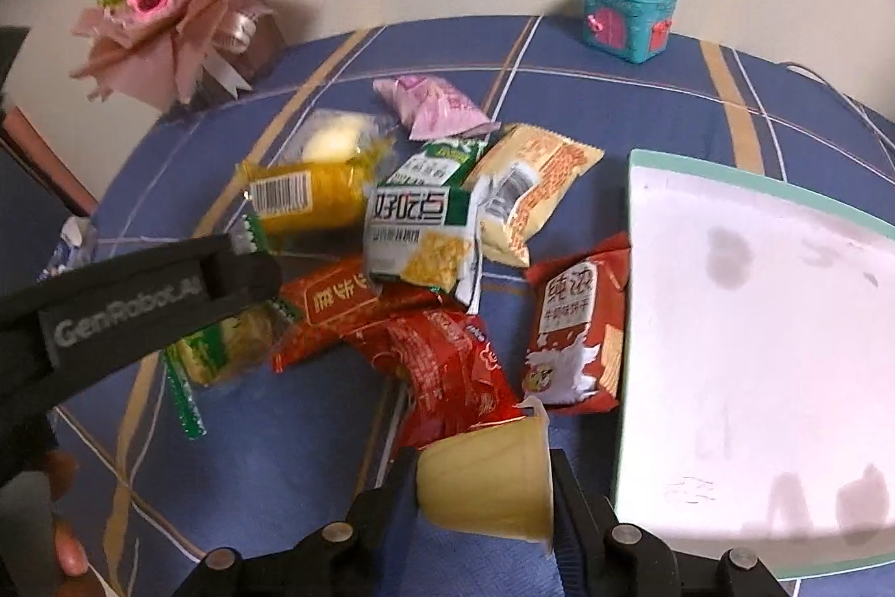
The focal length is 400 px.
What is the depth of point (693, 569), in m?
0.067
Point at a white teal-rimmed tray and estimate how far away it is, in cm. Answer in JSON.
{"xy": [795, 421], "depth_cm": 16.8}
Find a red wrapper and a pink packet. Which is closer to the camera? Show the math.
Red wrapper: pixel (572, 368), depth ≈ 16.2 cm
Pink packet: pixel (431, 107), depth ≈ 23.2 cm
Comparison: 16.2 < 23.2
Closer to the camera: red wrapper
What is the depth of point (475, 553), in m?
0.174
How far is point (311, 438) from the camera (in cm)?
20.6
